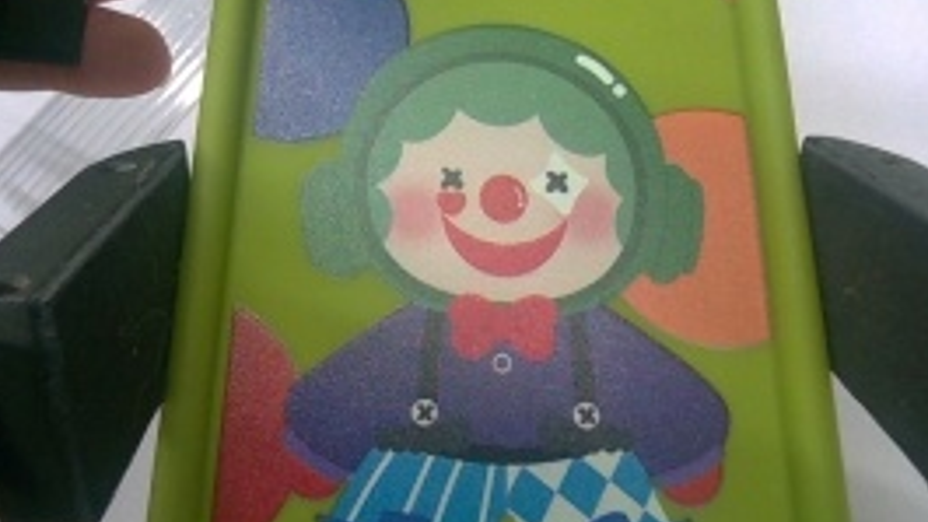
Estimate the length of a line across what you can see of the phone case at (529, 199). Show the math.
Actual span ≈ 6.5 cm
Opposite edges: (194, 199), (800, 199)
Apparent span = 800 − 194 = 606 px
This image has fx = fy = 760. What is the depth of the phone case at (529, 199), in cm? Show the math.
Distance = focal length × actual span ÷ apparent span = 760 × 6.5 ÷ 606 = 8.2 cm
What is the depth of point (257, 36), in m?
0.09
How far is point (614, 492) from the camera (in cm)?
7.3
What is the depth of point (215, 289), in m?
0.08
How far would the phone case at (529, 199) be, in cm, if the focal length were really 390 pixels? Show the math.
Distance = focal length × actual span ÷ apparent span = 390 × 6.5 ÷ 606 = 4.2 cm
